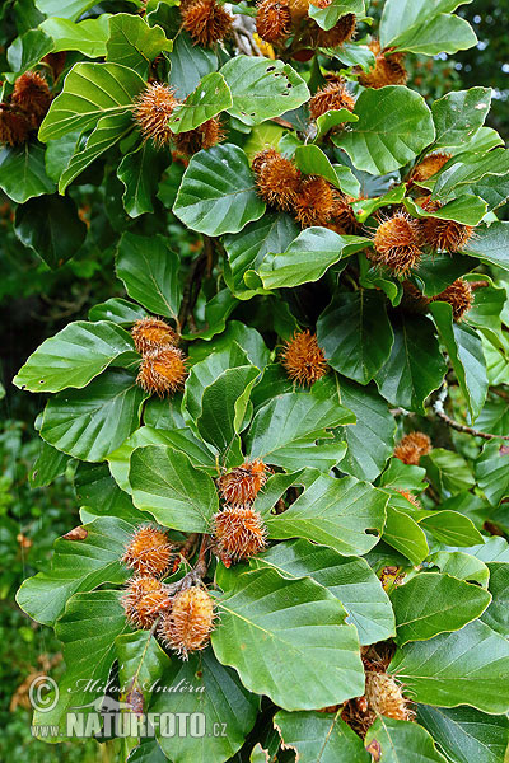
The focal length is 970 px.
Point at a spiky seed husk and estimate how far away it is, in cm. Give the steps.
Pixel: (188, 622)
Edges: (177, 651), (202, 589)
Size in the image = √((202 − 177)² + (651 − 589)²) = 67 px
True size ≈ 2.6 cm
Distance from the camera = focal length × true size / size in the image = 970 × 2.6 / 67 = 37.6 cm
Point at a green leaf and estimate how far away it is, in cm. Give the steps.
Pixel: (288, 640)
Edges: (225, 591), (359, 694)
Size in the image = √((359 − 225)² + (694 − 591)²) = 169 px
True size ≈ 6.4 cm
Distance from the camera = focal length × true size / size in the image = 970 × 6.4 / 169 = 36.7 cm
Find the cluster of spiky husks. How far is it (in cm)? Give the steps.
Pixel: (158, 122)
Edges: (136, 101), (214, 145)
Size in the image = √((214 − 136)² + (145 − 101)²) = 90 px
True size ≈ 4.4 cm
Distance from the camera = focal length × true size / size in the image = 970 × 4.4 / 90 = 47.4 cm
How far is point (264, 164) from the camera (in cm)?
48.5
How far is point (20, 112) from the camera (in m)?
0.572
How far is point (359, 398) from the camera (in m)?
0.490
